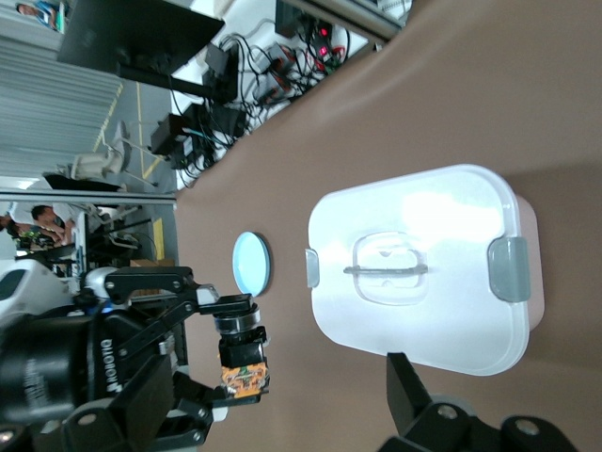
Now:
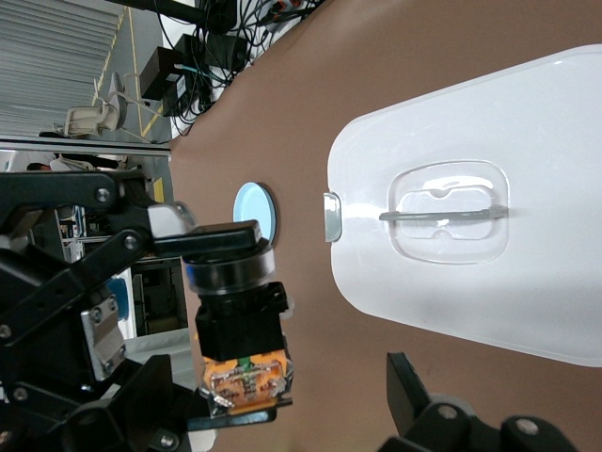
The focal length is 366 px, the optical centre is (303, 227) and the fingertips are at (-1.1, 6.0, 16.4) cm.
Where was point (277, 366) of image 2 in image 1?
[260, 372]
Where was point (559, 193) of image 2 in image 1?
[455, 258]
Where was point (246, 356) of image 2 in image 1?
[244, 366]
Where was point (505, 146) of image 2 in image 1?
[424, 224]
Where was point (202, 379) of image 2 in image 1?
[221, 378]
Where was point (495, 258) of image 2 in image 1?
[420, 301]
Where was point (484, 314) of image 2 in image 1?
[416, 342]
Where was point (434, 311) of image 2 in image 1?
[384, 340]
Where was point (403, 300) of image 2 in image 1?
[364, 333]
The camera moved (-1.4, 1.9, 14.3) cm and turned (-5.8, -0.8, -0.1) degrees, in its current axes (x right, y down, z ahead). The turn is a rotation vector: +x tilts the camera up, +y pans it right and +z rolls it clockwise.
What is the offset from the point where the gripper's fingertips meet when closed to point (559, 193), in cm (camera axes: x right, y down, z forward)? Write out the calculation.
Same point in image 1: (455, 258)
Lens distortion: small
Corrected for the turn = (455, 258) rotated by (5.8, 0.8, 0.1) degrees = (460, 221)
Disparity in x = 460 − 559 = -99 px
Pixels from centre = 460 − 303 = 157 px
Depth = (focal length × move right − pixels from centre × move ahead) ÷ disparity = (366 × (-1.4) − 157 × 14.3) ÷ (-99) = (-512.4 − 2245.1) ÷ (-99) = -2757.5 ÷ (-99) = 27.9 cm
Right of the camera ≈ 19.8 cm
Down from the camera ≈ -2.6 cm
Offset = (right, down, depth) − fingertips = (19.8, -2.6, 27.9) − (-1.1, 6.0, 16.4) = (20.9, -8.6, 11.5) cm
If I closed now, would that point be between the fingertips? no
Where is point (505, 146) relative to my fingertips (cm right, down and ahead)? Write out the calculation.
Same point in image 1: (424, 224)
Lens distortion: small
Corrected for the turn = (424, 224) rotated by (5.8, 0.8, 0.1) degrees = (430, 187)
Disparity in x = 430 − 505 = -75 px
Pixels from centre = 430 − 303 = 127 px
Depth = (focal length × move right − pixels from centre × move ahead) ÷ disparity = (366 × (-1.4) − 127 × 14.3) ÷ (-75) = (-512.4 − 1816.1) ÷ (-75) = -2328.5 ÷ (-75) = 31.0 cm
Right of the camera ≈ 17.3 cm
Down from the camera ≈ -7.0 cm
Offset = (right, down, depth) − fingertips = (17.3, -7.0, 31.0) − (-1.1, 6.0, 16.4) = (18.4, -13.0, 14.6) cm
If I closed now, would that point be between the fingertips? no
